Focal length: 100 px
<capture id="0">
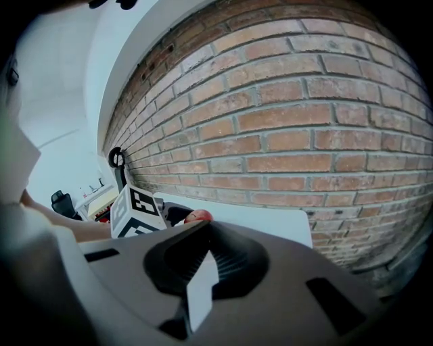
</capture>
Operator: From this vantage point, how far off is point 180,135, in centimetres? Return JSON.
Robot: {"answer_cm": 34.7}
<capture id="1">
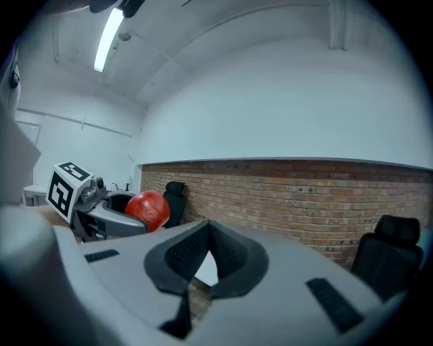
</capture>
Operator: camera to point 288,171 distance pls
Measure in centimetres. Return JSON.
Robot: {"answer_cm": 70.9}
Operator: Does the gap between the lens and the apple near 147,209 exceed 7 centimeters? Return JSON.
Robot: {"answer": true}
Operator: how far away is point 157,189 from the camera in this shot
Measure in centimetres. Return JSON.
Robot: {"answer_cm": 162.9}
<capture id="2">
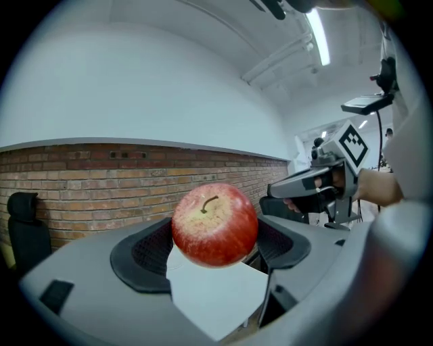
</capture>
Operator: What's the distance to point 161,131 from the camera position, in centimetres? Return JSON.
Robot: {"answer_cm": 50.7}
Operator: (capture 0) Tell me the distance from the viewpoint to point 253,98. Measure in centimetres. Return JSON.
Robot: {"answer_cm": 20.0}
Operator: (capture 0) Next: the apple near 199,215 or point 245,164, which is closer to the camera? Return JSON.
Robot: {"answer": "apple near 199,215"}
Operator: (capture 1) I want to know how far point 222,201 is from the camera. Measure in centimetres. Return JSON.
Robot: {"answer_cm": 98.4}
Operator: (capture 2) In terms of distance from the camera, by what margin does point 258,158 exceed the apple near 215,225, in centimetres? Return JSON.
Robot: {"answer_cm": 132.5}
